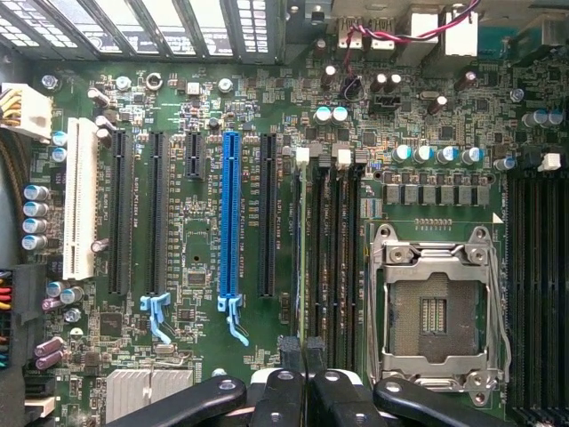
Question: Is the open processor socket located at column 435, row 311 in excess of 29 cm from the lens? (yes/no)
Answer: No.

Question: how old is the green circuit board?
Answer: i can't tell its age from the photo.

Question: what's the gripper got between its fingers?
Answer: a thin green stick, seen edge-on

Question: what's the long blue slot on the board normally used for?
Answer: plugging in expansion cards

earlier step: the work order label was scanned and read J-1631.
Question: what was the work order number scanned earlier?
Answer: the work order number was J-1631.

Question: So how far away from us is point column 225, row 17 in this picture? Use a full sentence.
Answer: The distance between the camera and point column 225, row 17 comes out to 15.9 cm.

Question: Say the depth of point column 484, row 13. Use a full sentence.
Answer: The distance between the lens and point column 484, row 13 is 18.2 cm.

